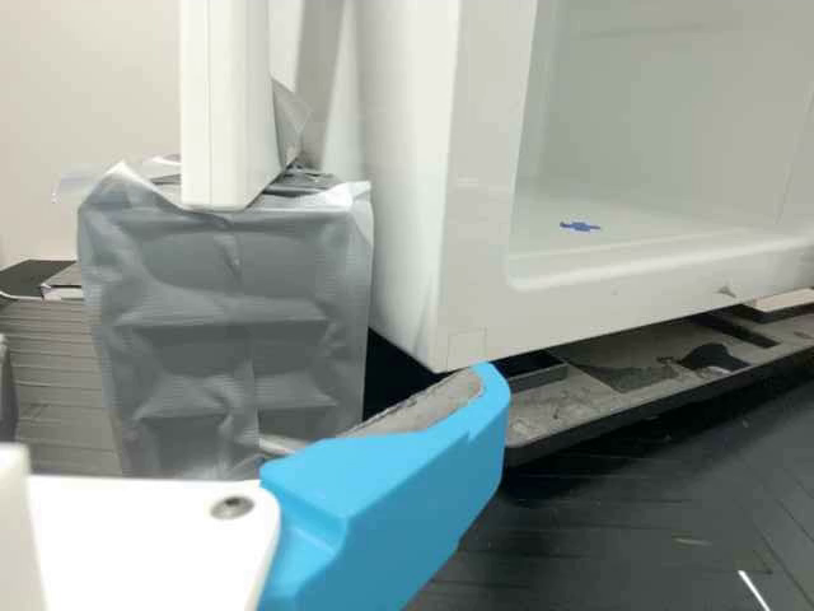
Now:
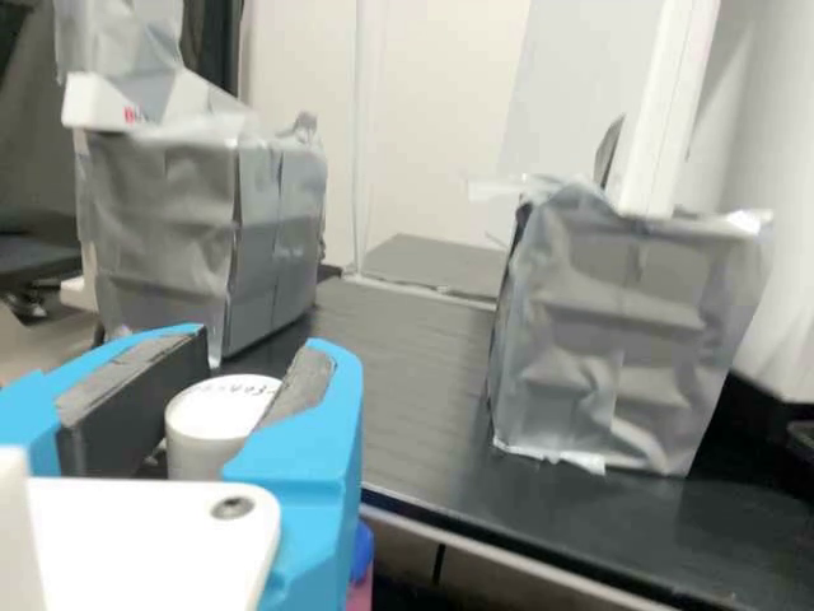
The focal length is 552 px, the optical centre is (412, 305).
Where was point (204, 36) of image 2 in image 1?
out of view
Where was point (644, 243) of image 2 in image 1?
[229, 237]
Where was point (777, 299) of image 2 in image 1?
[412, 269]
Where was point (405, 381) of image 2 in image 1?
[48, 434]
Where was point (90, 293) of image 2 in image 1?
out of view
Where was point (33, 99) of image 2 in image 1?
out of view
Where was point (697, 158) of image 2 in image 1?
[338, 119]
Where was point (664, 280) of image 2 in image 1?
[267, 276]
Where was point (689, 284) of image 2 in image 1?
[296, 275]
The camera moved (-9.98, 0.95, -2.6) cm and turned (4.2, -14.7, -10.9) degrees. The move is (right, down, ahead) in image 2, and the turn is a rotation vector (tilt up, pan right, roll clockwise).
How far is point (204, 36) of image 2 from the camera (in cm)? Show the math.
Match in image 1: out of view, so can't triangulate
Depth by eye ~ 104.5 cm
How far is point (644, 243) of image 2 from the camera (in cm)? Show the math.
Match in image 1: (229, 237)
Lens distortion: small
Without the rotation = (229, 237) rotated by (-4.2, 14.7, 10.9) degrees = (388, 261)
Disparity in x = 388 - 644 = -256 px
Pixels from centre = 388 - 412 = -24 px
Depth = (focal length * move right - pixels from centre * move ahead) / disparity = (552 * (-9.98) - (-24) * (-2.6)) / (-256) = (-5508.96 - 62.4) / (-256) = -5571.36 / (-256) = 21.8 cm
